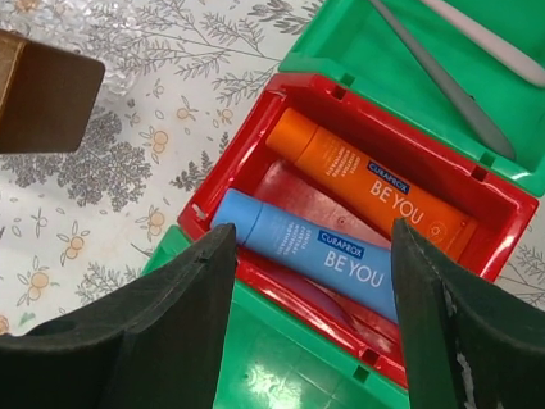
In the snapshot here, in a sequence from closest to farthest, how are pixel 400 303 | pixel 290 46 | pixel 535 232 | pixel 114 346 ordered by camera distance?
1. pixel 114 346
2. pixel 400 303
3. pixel 535 232
4. pixel 290 46

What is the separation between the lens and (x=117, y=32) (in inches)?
15.56

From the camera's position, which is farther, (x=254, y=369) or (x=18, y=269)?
(x=18, y=269)

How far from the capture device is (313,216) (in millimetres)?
347

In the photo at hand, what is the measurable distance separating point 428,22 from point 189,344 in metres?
0.32

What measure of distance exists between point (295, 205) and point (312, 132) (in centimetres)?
6.6

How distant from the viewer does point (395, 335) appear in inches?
12.71

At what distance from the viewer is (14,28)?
410 millimetres

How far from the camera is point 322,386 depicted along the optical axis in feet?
1.10

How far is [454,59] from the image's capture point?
34.6cm

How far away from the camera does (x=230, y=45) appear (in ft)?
1.24

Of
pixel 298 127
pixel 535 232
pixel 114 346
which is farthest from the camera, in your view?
pixel 535 232

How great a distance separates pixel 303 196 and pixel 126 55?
178mm

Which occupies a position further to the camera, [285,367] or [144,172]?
[144,172]

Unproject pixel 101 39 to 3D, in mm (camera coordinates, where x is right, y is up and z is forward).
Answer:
(-133, 129, 397)

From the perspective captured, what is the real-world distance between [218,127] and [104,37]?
12.0 centimetres

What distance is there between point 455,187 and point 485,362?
242mm

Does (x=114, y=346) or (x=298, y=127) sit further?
(x=298, y=127)

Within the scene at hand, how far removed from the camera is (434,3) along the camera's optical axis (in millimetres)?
318

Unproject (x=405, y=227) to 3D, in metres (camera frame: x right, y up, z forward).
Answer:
(0.037, -0.006, 0.139)

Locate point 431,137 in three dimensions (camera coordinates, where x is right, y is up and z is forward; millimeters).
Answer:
(87, 36, 268)

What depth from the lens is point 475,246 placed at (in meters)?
0.30

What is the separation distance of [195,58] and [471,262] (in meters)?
0.24
